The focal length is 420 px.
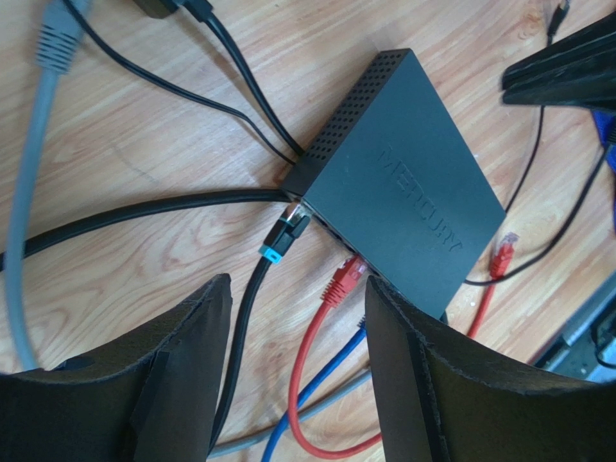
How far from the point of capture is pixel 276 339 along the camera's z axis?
270 mm

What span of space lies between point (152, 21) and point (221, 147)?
6.2 cm

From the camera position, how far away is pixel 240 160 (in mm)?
217

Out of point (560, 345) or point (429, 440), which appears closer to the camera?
point (429, 440)

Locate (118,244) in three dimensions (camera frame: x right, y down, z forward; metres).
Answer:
(-0.091, 0.007, 0.198)

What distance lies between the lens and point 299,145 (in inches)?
9.16

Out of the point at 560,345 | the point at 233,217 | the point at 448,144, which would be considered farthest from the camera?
the point at 560,345

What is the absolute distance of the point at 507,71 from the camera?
0.563ft

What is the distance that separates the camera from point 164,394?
0.076 meters

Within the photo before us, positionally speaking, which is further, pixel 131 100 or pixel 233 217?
pixel 233 217

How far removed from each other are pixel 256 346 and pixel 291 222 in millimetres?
95

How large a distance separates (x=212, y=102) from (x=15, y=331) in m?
0.137

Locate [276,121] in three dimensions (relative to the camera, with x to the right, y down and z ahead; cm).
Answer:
(-1.6, -5.6, 21.3)

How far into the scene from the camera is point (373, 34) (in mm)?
234

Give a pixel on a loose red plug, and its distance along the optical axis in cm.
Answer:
(501, 255), 35.7 cm

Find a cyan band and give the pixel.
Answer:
[271, 254]

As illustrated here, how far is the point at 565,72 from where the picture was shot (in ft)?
0.501

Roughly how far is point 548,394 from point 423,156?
0.713 feet

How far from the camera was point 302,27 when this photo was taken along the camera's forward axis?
211 mm
